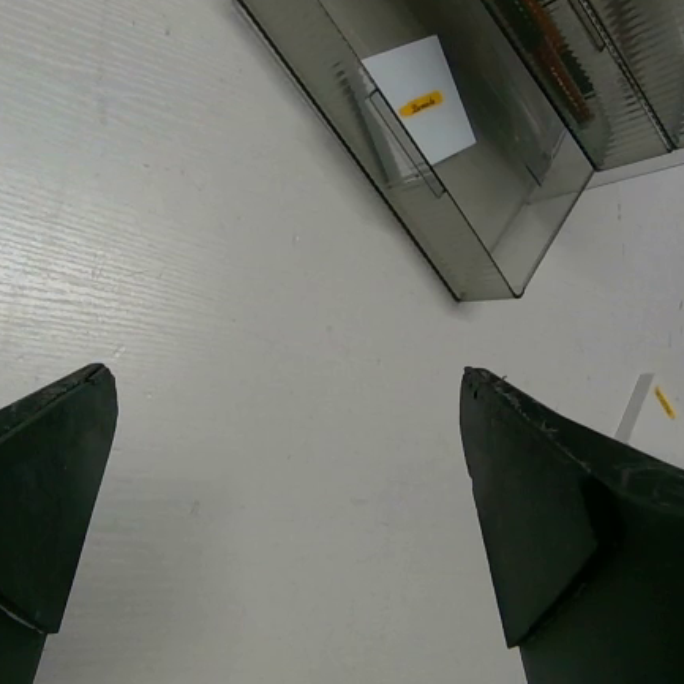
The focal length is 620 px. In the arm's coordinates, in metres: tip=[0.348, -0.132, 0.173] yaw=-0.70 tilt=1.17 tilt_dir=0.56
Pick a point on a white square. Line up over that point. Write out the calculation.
White square: pixel (417, 97)
Going straight down, the gripper lands at: (87, 399)
Offset right in the image ≈ 0.180 m
Offset up in the image ≈ 0.192 m
Image right, in the arm's axes = (cos(yaw), sin(yaw)) = (cos(-0.70), sin(-0.70)) = (0.765, -0.644)
Image up, in the arm's axes = (-sin(yaw), cos(yaw)) = (0.644, 0.765)
Move = offset right × image right + offset up × image up = 0.180 × (0.765, -0.644) + 0.192 × (0.644, 0.765) = (0.261, 0.031) m
Goal = tip + move = (0.348, -0.132) + (0.261, 0.031) = (0.609, -0.101) m
Distance to move = √(0.261² + 0.031²) = 0.263 m
Lined up before the move (within 0.02 m)? 0.263 ≥ 0.02, so no
